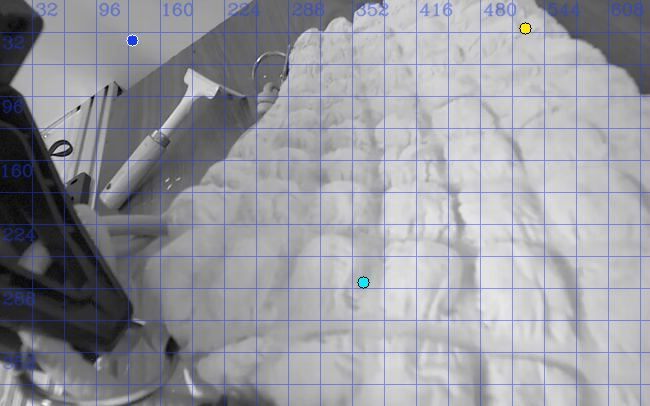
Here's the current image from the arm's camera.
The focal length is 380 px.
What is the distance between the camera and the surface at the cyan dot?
~9.6 centimetres
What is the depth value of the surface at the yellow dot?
~17.9 centimetres
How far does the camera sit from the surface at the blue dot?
~56.4 centimetres
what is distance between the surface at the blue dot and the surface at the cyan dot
~62.4 centimetres
